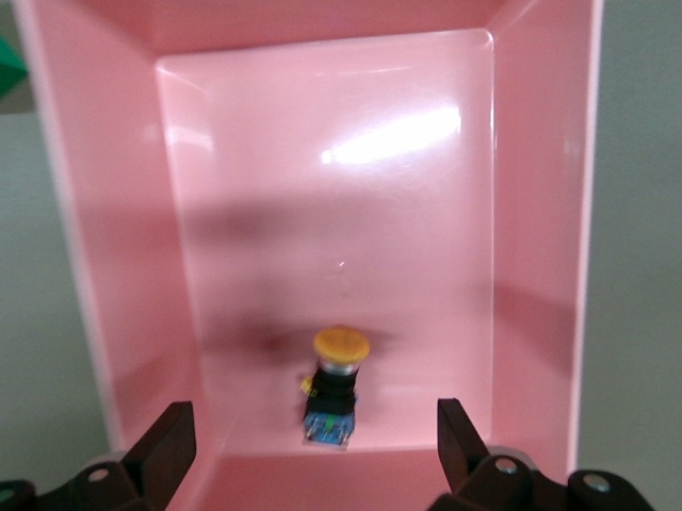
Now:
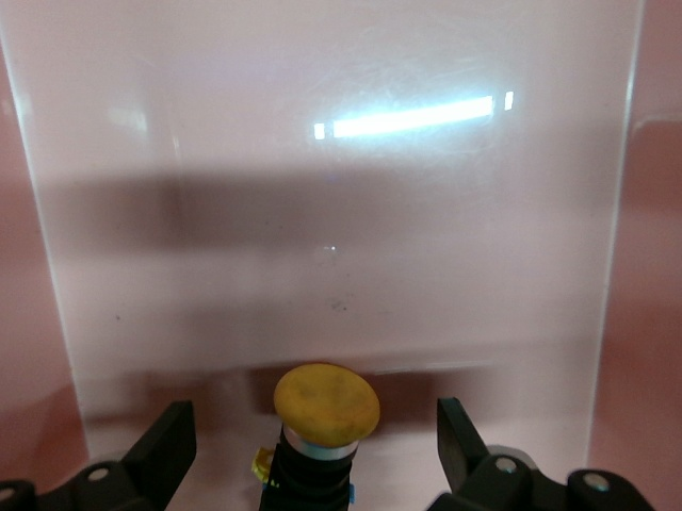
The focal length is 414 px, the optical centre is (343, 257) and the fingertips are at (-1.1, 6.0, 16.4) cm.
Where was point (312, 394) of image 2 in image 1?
[334, 339]
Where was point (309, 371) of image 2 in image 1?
[331, 329]
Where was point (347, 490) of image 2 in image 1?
[353, 395]
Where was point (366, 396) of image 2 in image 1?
[362, 340]
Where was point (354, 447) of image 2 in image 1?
[356, 368]
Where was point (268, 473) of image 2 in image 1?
[309, 389]
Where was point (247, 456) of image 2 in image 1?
[298, 382]
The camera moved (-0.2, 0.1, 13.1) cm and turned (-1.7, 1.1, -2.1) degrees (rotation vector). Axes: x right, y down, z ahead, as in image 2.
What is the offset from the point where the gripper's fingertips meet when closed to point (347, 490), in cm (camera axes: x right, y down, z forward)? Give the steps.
Match in image 1: (353, 395)
Lens distortion: small
With the camera's turn undone = (353, 395) rotated by (1.7, -1.1, 2.1) degrees = (340, 382)
Shift in y = 382 - 490 = -108 px
Pixels from centre = 382 - 257 = 125 px
Depth = (focal length * move down - pixels from centre * move ahead) / shift = (414 * 0.1 - 125 * 13.1) / (-108) = (41.4 - 1637.5) / (-108) = -1596.1 / (-108) = 14.8 cm
Right of the camera = (x - centre x) * depth / focal length = (347 - 343) * 14.8 / 414 = 0.1 cm
Down from the camera = (y - centre y) * depth / focal length = (490 - 257) * 14.8 / 414 = 8.3 cm
From the fingertips = (right, down, depth) - fingertips = (0.1, 8.3, 14.8) - (-1.1, 6.0, 16.4) = (1.2, 2.3, -1.6) cm
Would closing now pinch that exact spot? no
